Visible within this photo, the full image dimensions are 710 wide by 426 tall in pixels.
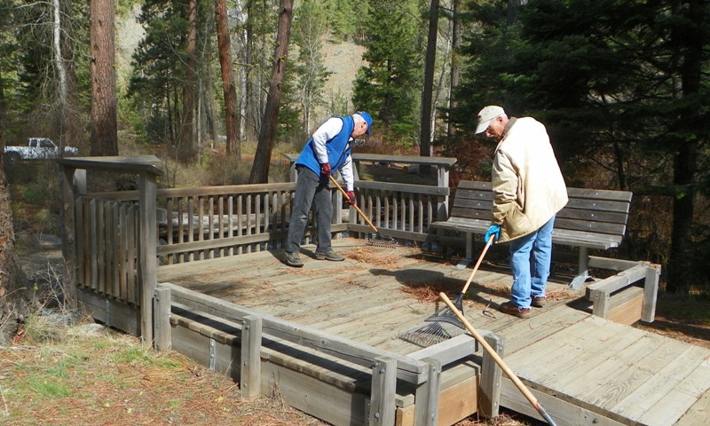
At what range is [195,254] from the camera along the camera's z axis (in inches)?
287

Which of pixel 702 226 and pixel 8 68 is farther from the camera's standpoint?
pixel 8 68

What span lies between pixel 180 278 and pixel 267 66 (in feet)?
130

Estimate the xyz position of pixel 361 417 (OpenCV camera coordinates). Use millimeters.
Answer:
(40, 1243, 3859)

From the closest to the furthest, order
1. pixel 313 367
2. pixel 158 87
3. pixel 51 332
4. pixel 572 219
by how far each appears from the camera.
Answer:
pixel 313 367 < pixel 51 332 < pixel 572 219 < pixel 158 87

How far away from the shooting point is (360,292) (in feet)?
19.6

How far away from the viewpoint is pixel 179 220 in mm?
6773

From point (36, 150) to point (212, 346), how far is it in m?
14.5

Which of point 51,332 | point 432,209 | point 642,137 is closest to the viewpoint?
point 51,332

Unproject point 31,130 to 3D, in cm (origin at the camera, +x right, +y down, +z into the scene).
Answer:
(-870, -223, 1709)

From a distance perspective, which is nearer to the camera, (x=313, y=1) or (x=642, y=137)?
(x=642, y=137)

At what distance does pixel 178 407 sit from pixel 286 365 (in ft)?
2.54

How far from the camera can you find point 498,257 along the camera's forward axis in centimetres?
824

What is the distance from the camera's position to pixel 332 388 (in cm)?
401

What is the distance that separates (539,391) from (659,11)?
7.33 metres

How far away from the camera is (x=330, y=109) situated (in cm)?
5044

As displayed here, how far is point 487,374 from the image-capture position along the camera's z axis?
4148 mm

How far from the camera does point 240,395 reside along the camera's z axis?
14.8ft

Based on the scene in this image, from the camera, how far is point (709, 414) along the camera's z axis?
3.78 metres

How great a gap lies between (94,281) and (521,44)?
25.7ft

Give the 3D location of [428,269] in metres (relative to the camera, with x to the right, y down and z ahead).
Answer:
(0.81, 0.63, 7.06)

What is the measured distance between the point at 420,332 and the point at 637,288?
9.69 feet

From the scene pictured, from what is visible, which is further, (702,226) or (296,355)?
(702,226)
